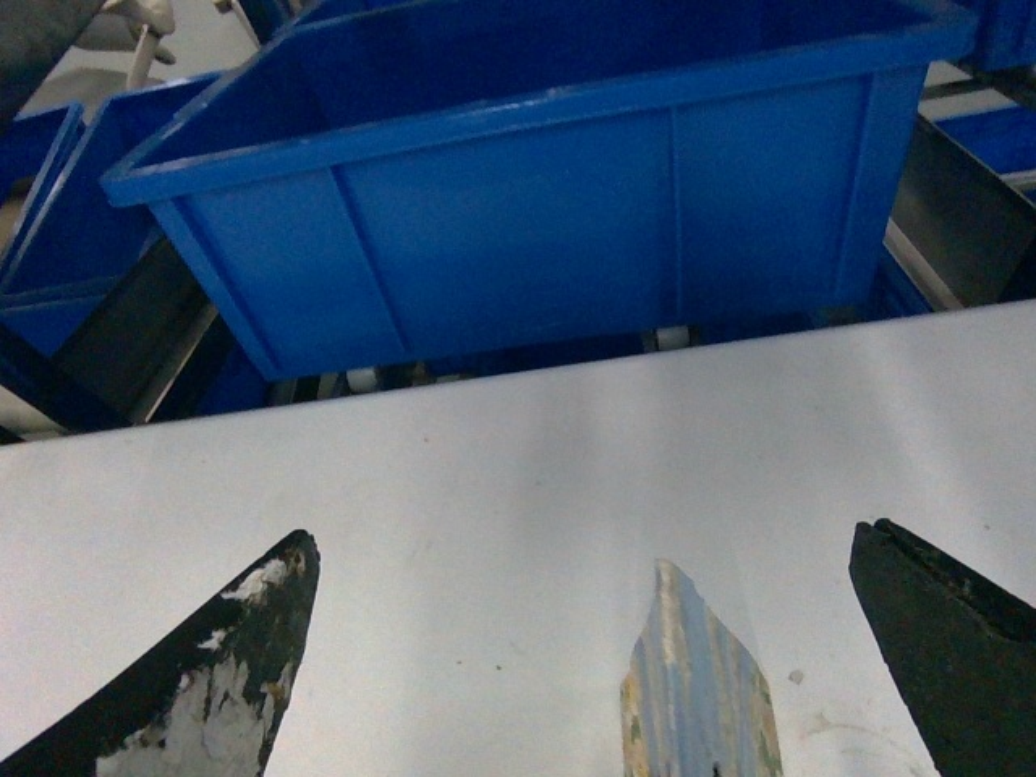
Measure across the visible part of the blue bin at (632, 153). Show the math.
Actual size: about 43.1 cm
Endpoints: (157, 216), (911, 117)
Size in pixels = sqrt((911 - 157)^2 + (216 - 117)^2) = 760 px
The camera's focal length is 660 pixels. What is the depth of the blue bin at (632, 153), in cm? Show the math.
Distance = focal length * actual size / size in pixels = 660 * 43.1 / 760 = 37.4 cm
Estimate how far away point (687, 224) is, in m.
0.391
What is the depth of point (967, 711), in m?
0.081
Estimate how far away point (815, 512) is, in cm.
30.2
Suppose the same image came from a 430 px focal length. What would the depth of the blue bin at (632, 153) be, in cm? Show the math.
Distance = focal length * actual size / size in pixels = 430 * 43.1 / 760 = 24.4 cm
